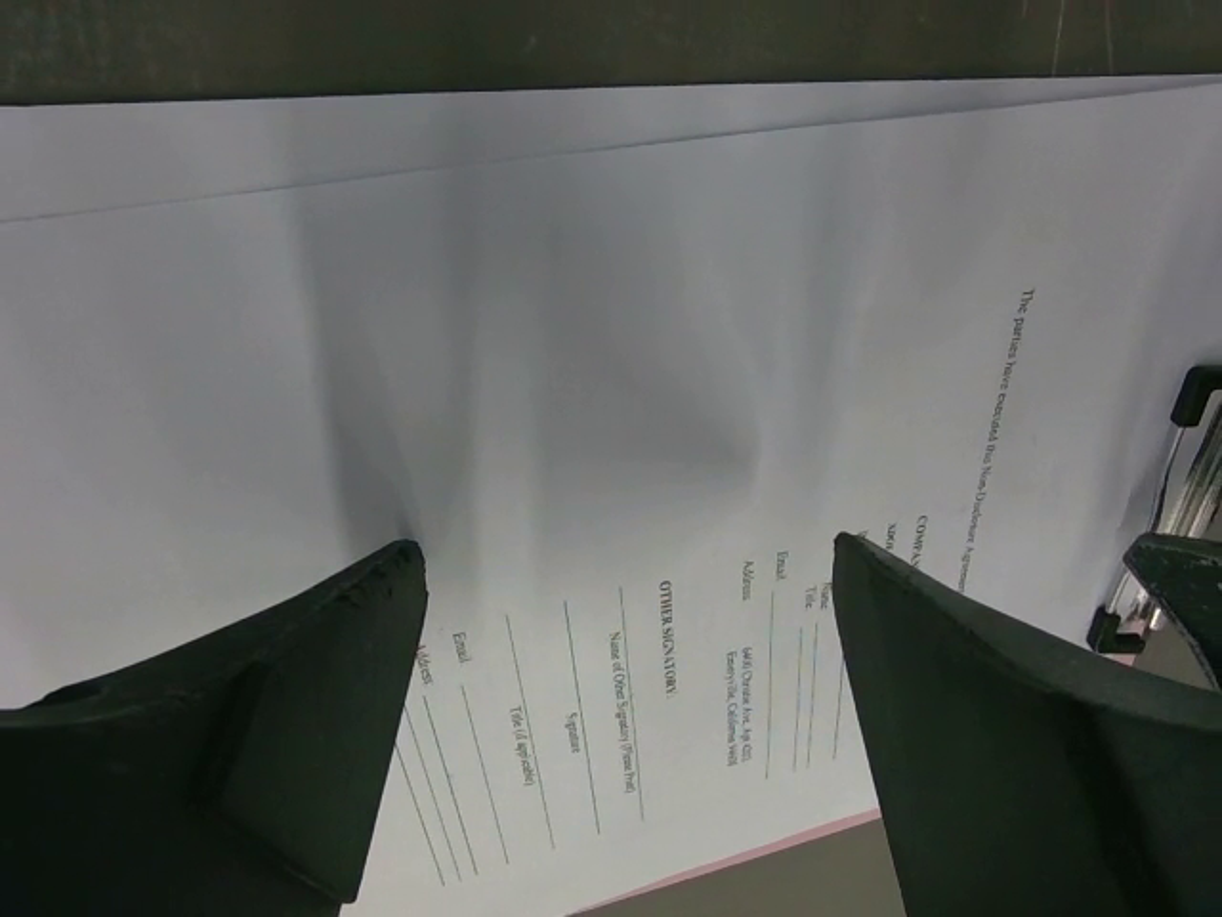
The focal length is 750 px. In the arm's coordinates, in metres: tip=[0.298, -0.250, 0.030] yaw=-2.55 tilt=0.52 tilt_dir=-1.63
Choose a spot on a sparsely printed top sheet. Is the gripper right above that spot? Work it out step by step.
Sparsely printed top sheet: pixel (575, 362)
Where the gripper would land: (604, 520)
Gap right in the picture ≈ -0.005 m
Gap up in the picture ≈ 0.037 m
Picture right, in the arm's axes = (cos(yaw), sin(yaw)) = (cos(-2.55), sin(-2.55)) = (-0.830, -0.558)
Picture up, in the arm's axes = (-sin(yaw), cos(yaw)) = (0.558, -0.830)
Move = gap right × picture right + gap up × picture up = -0.005 × (-0.830, -0.558) + 0.037 × (0.558, -0.830) = (0.025, -0.028) m
Goal = tip + move = (0.298, -0.250) + (0.025, -0.028) = (0.323, -0.278) m
Distance to move = √(0.025² + (-0.028)²) = 0.038 m
Lined up (within 0.02 m)? 0.038 ≥ 0.02, so no
